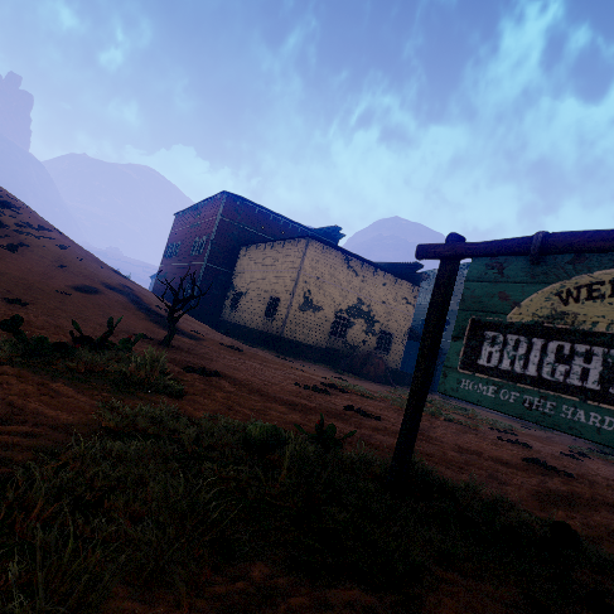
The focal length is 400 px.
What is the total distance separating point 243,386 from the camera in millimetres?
6776

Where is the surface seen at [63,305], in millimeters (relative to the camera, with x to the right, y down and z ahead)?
(-6811, -34, 11099)

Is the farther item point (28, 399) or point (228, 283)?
point (228, 283)

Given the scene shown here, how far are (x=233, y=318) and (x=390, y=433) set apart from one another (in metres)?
24.4

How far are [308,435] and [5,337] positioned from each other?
3819 millimetres

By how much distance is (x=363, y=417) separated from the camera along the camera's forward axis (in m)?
7.20

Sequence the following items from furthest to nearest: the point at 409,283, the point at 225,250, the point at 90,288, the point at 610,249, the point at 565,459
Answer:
the point at 225,250 → the point at 409,283 → the point at 90,288 → the point at 565,459 → the point at 610,249

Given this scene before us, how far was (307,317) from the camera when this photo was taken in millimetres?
24371

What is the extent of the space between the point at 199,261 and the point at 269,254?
8.44m

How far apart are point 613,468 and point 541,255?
35.2 feet

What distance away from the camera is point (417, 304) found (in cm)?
4772

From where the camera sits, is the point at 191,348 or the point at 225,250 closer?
the point at 191,348

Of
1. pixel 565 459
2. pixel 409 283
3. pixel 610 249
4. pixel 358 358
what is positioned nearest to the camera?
pixel 610 249

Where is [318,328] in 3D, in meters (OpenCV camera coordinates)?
(0.68, 1.32, 24.88)

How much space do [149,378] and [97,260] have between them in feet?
55.8

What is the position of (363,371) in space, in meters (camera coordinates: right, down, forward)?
(3.24, 3.69, 23.29)

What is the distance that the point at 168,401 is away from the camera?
14.1ft

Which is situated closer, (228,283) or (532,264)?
(532,264)

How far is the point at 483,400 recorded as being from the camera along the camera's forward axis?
293 cm

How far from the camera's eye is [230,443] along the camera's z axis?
3.34 m

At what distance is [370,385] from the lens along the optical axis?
1867 centimetres

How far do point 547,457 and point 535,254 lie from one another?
7.98m

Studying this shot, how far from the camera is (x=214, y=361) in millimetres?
9287
